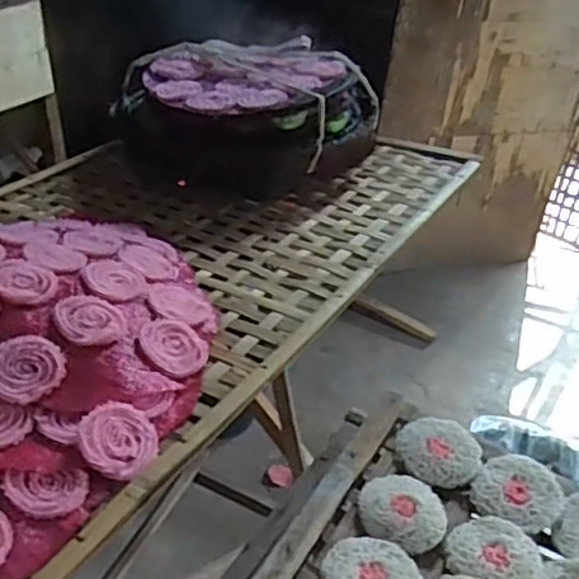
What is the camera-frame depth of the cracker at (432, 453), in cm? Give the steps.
Edges: (395, 452), (482, 452)
True span across the line of sight ≈ 8.4 cm
Span in pixels = 482 − 395 = 87 px
Focal length ≈ 730 px
Depth = focal length × true span ÷ span in pixels = 730 × 8.4 ÷ 87 = 70.5 cm
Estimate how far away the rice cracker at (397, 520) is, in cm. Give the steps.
Edges: (357, 514), (446, 514)
True span across the line of sight ≈ 7.9 cm
Span in pixels = 446 − 357 = 89 px
Depth = focal length × true span ÷ span in pixels = 730 × 7.9 ÷ 89 = 64.8 cm
